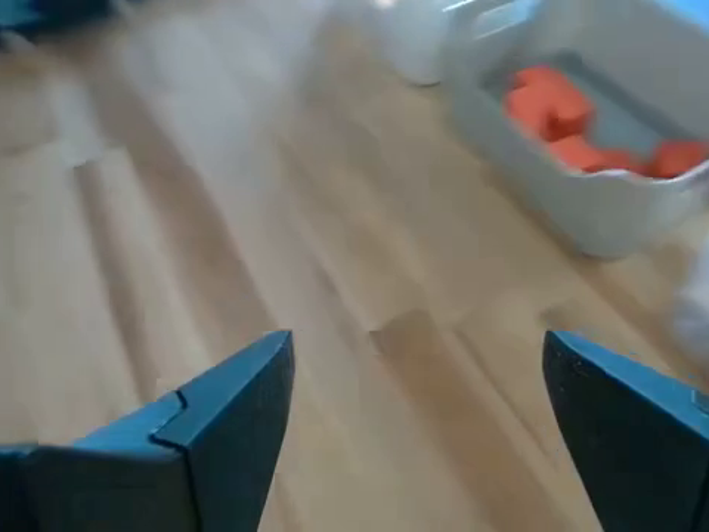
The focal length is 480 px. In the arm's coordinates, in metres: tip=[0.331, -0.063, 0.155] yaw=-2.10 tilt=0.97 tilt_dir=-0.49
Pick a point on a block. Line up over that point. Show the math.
Block: at (680, 154)
Spot straight below the gripper: (416, 488)
Error right in the picture ≈ 0.181 m
Error up in the picture ≈ 0.194 m
Picture right, in the arm's axes = (cos(yaw), sin(yaw)) = (cos(-2.10), sin(-2.10)) = (-0.505, -0.863)
Picture up, in the arm's axes = (-sin(yaw), cos(yaw)) = (0.863, -0.505)
Move = error right · picture right + error up · picture up = 0.181 · (-0.505, -0.863) + 0.194 · (0.863, -0.505) = (0.076, -0.254) m
New position = tip + move = (0.331, -0.063) + (0.076, -0.254) = (0.407, -0.317) m
Length of the move = √(0.076² + (-0.254)²) = 0.265 m
Lined up to begin with (within 0.02 m)? 0.265 ≥ 0.02, so no
